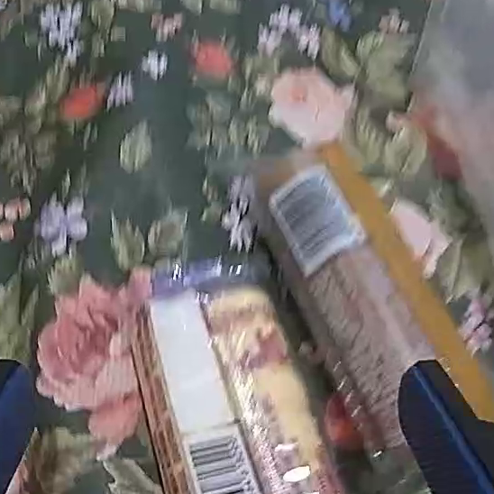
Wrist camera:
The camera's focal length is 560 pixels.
Estimate the floral at <306, 103>'s real width, not how big it looks in the image. (in cm)
=> 3.5 centimeters.
